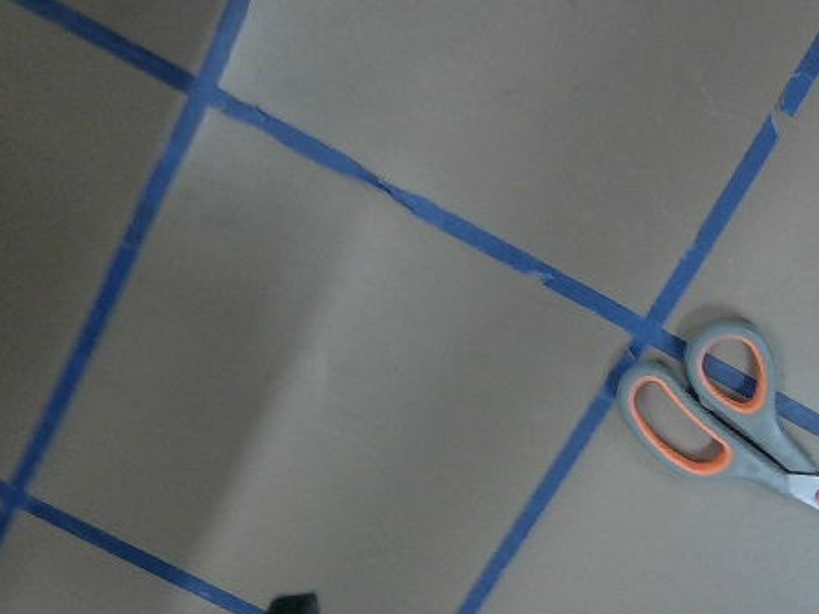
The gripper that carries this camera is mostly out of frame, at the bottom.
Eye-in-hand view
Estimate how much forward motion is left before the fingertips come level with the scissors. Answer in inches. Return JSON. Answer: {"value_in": 10.2}
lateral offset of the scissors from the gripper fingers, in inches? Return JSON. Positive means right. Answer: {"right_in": 4.2}
